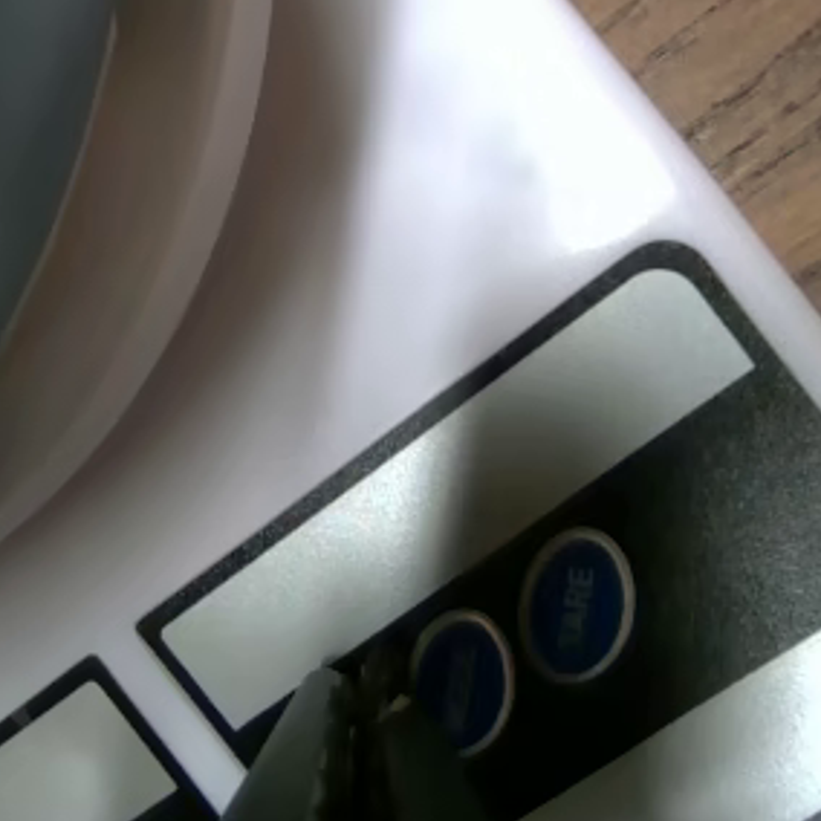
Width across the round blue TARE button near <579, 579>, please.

Approx. 1.1 centimeters.

